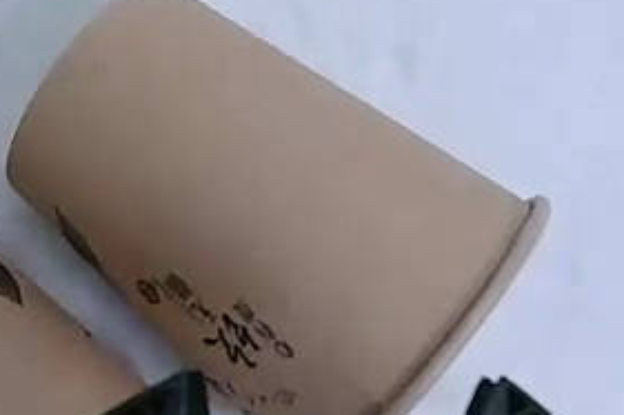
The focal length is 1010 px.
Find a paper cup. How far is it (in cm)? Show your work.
Position in the image: (312, 251)
Opposite edges: (67, 50), (447, 363)
Span in pixels = √((447 − 67)² + (363 − 50)²) = 492 px
True span ≈ 8.6 cm
Distance = focal length × true span / span in pixels = 1010 × 8.6 / 492 = 17.7 cm
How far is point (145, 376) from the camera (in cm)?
23.3
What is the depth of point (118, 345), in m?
0.232
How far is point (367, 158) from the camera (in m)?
0.174
